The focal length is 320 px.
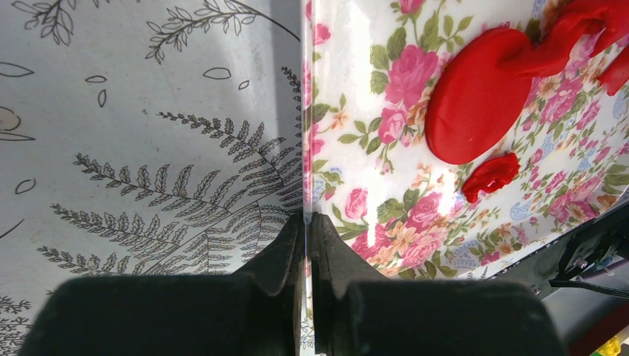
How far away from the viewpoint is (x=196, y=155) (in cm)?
11.4

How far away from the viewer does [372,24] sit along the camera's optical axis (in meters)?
0.112

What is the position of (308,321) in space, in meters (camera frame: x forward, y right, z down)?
(0.192, -0.004, 0.084)

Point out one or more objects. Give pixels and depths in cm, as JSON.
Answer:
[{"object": "wrapper", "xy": [475, 111], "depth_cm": 14.8}, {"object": "scrap", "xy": [491, 176], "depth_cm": 18.7}]

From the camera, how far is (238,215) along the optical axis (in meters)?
0.135

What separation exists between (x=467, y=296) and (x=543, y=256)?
36.1 cm

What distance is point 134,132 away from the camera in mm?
101

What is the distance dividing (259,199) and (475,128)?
109 mm

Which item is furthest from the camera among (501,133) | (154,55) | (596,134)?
(596,134)

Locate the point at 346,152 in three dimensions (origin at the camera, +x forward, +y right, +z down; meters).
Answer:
(0.137, 0.013, -0.012)

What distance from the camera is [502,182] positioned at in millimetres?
193

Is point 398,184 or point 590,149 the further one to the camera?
point 590,149

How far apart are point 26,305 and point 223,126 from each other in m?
0.099

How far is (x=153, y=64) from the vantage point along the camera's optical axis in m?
0.094

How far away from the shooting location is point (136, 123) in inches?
3.94

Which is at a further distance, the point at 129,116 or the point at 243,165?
the point at 243,165

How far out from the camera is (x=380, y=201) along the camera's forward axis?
164mm

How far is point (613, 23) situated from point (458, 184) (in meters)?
0.098
